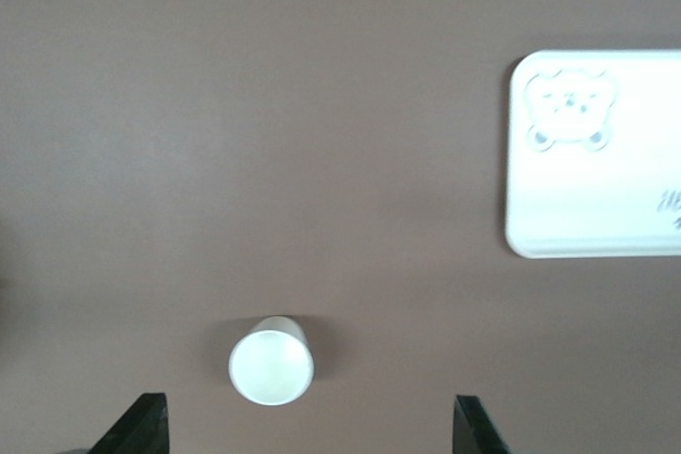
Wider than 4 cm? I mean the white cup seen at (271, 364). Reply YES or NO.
YES
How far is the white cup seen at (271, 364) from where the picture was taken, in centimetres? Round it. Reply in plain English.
Seen from the camera, the white cup seen at (271, 364) lies at a depth of 47 cm.
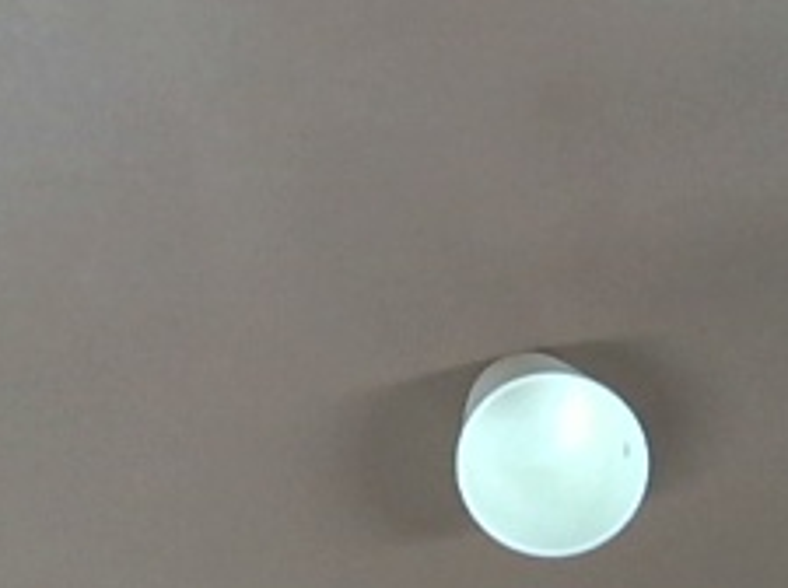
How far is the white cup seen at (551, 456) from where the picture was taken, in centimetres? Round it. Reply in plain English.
Seen from the camera, the white cup seen at (551, 456) lies at a depth of 55 cm.
